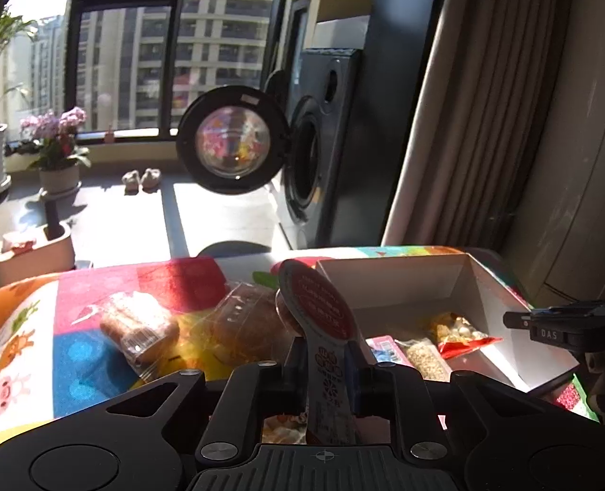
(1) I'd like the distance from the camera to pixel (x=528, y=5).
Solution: 484 mm.
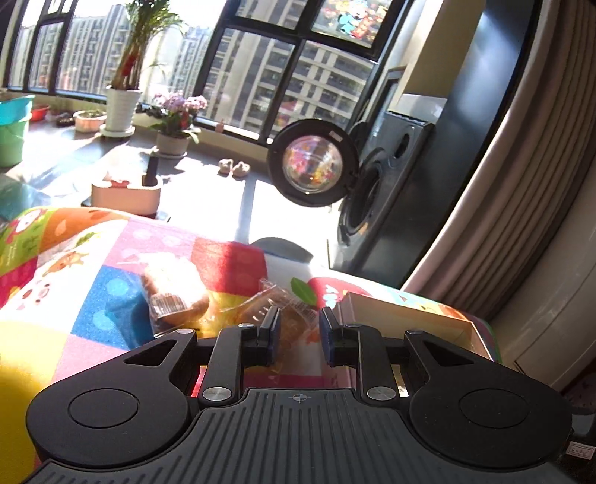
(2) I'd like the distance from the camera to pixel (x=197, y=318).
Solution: 230 mm.
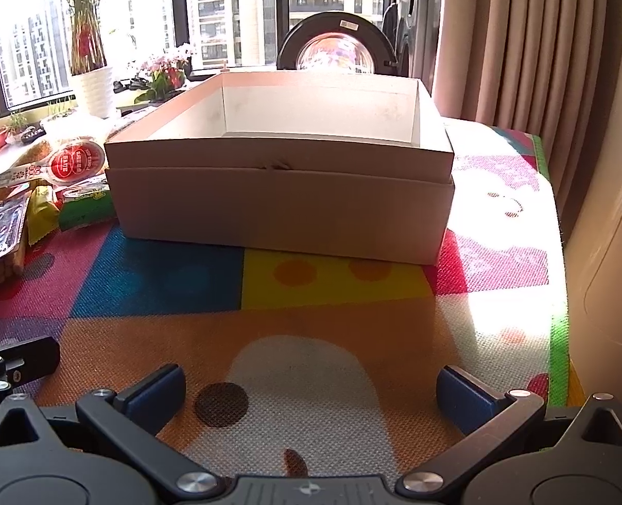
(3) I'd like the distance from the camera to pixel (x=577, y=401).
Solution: 138 mm.
